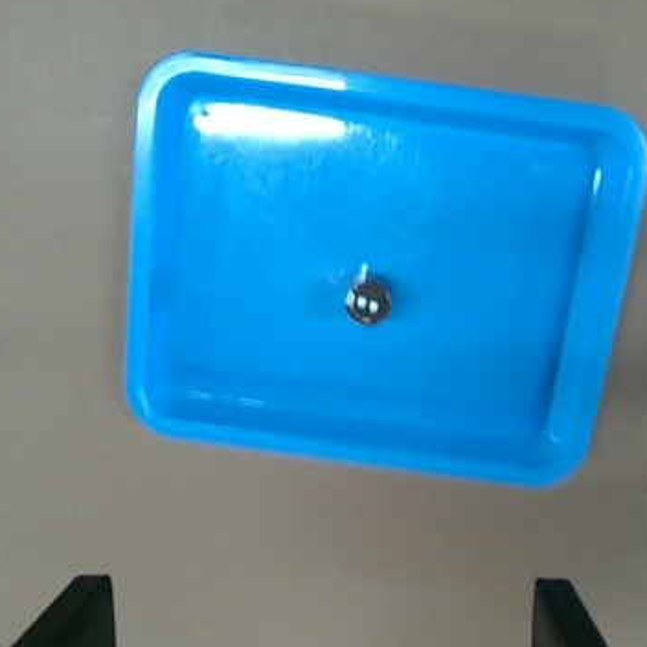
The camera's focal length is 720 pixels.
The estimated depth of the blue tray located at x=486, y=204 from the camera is 493 millimetres.
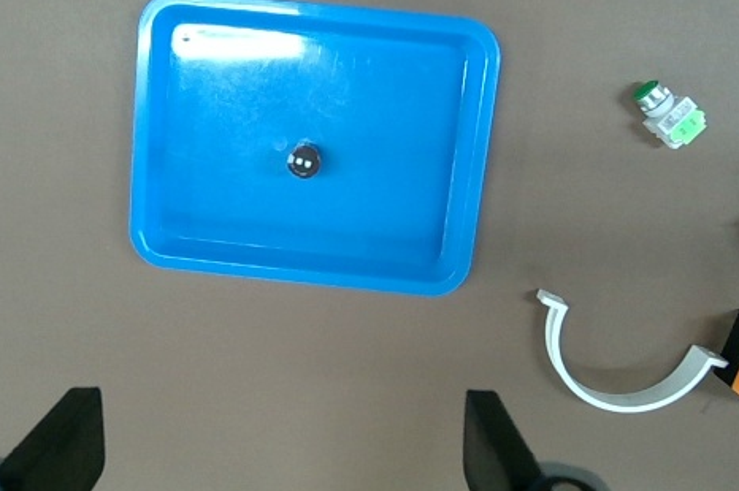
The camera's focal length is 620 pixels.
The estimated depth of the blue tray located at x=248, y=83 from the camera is 598 millimetres.
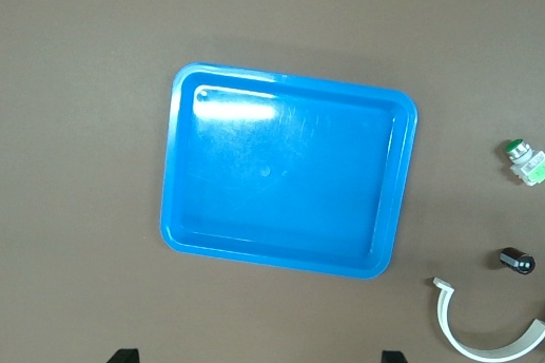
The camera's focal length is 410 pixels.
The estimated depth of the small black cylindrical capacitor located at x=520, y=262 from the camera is 560 millimetres.
